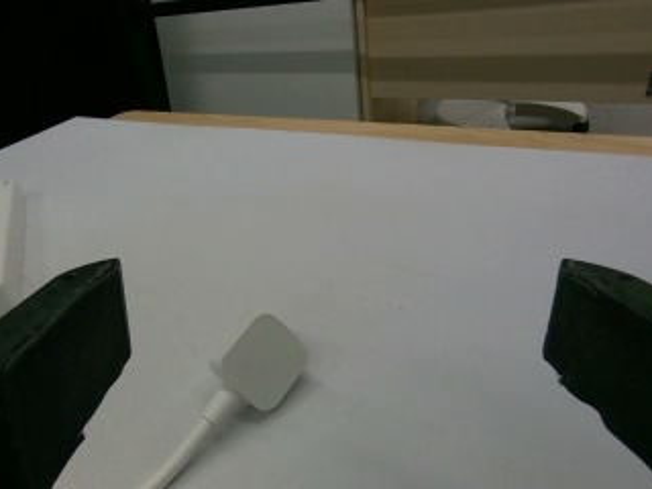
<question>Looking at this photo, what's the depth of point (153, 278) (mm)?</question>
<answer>301 mm.</answer>
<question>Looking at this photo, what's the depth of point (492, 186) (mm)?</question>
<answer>355 mm.</answer>
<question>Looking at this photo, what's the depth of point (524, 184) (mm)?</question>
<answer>352 mm.</answer>
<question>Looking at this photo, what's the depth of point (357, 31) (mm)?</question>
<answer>1405 mm.</answer>
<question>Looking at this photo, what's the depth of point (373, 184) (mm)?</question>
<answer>380 mm.</answer>
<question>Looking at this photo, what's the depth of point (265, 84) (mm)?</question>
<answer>1595 mm.</answer>
